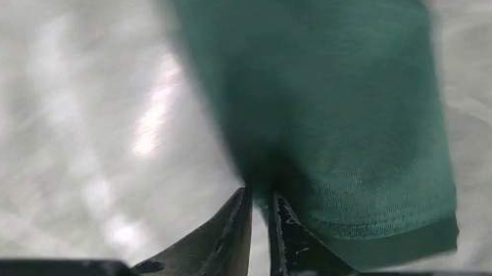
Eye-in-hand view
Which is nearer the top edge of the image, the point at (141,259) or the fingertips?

the fingertips

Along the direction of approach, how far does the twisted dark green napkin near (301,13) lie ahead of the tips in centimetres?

4 centimeters

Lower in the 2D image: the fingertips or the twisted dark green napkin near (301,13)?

the fingertips

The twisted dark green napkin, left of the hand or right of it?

right

